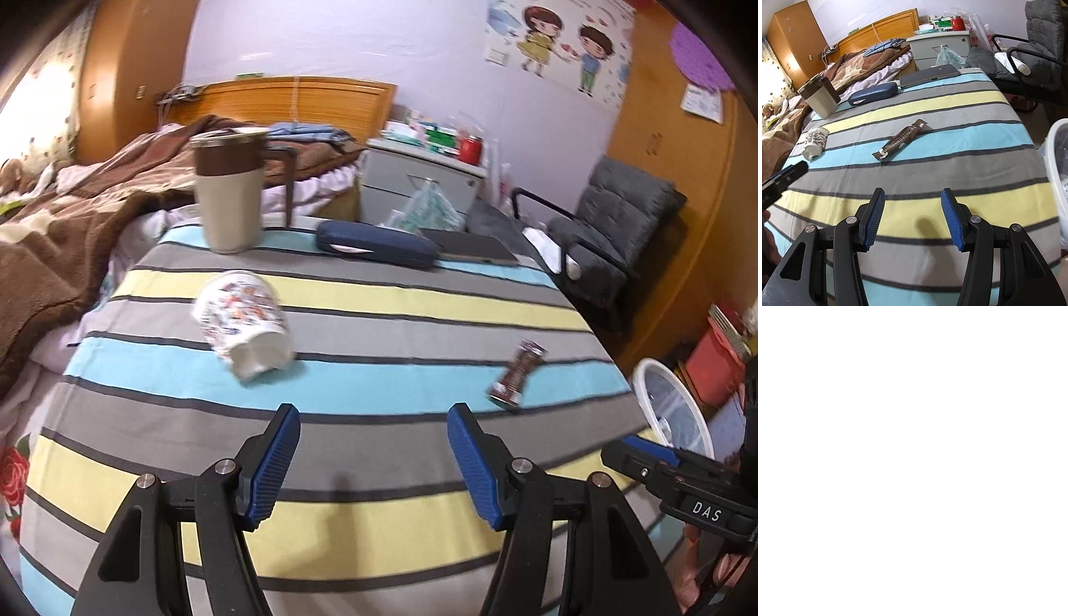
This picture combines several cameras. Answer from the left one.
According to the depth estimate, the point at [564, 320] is 326mm from the camera.
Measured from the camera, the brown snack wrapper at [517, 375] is 226mm away.
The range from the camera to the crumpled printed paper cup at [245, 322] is 171mm.
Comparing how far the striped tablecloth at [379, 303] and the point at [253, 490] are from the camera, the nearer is the point at [253, 490].
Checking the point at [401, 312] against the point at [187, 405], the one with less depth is the point at [187, 405].
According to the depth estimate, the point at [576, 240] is 505mm from the camera.
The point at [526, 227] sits 746mm from the camera.
